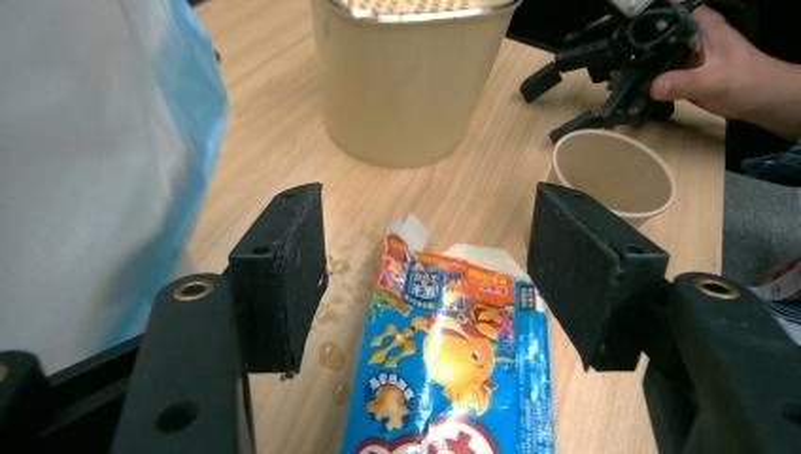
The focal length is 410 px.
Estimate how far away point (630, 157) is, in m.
0.27
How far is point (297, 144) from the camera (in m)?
0.36
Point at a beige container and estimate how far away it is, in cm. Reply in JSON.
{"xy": [407, 61], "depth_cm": 26.8}
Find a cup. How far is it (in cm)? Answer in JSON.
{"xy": [607, 165], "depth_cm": 28.0}
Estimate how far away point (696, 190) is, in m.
0.37
